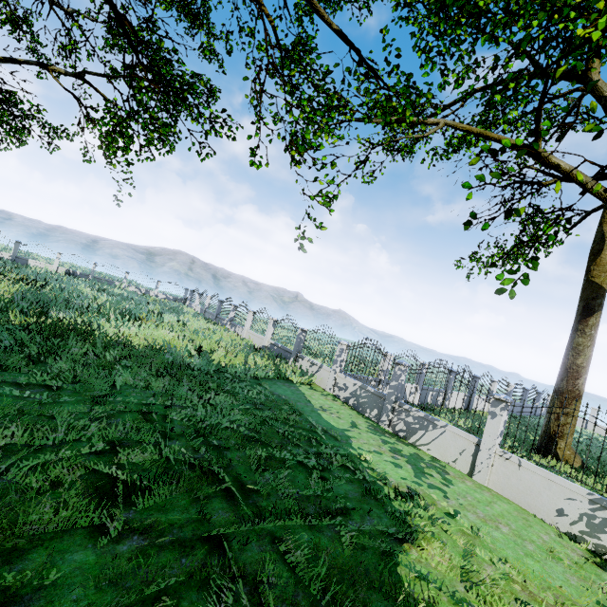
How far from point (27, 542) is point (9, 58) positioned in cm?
3026

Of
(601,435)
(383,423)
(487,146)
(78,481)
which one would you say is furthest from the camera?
(601,435)

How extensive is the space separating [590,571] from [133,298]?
29.2 metres

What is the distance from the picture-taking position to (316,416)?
367 inches

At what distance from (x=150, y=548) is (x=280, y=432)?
402 centimetres

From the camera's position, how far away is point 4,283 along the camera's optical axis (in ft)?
43.9

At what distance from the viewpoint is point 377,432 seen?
9.66 metres

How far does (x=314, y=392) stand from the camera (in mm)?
12445

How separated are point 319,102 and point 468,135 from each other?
970 cm

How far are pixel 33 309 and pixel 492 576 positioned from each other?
1466 cm

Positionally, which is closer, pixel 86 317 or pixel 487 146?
pixel 487 146

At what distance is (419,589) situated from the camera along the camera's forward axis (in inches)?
148

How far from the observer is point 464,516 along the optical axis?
5859mm

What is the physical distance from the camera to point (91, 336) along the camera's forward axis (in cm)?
1073

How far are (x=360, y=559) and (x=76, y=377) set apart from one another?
667 cm

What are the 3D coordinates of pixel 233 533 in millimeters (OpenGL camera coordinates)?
(-870, -2870, -3787)

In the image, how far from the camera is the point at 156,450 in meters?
4.95

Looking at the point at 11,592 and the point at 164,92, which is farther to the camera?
the point at 164,92

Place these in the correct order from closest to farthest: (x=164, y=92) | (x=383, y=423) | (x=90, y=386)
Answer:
1. (x=90, y=386)
2. (x=383, y=423)
3. (x=164, y=92)

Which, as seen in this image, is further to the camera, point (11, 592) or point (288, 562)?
point (288, 562)

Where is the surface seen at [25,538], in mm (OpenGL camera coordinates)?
(-2653, -2237, -2893)

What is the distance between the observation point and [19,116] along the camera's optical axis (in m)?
24.6

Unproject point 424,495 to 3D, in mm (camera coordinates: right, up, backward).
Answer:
(2487, -3950, -6242)
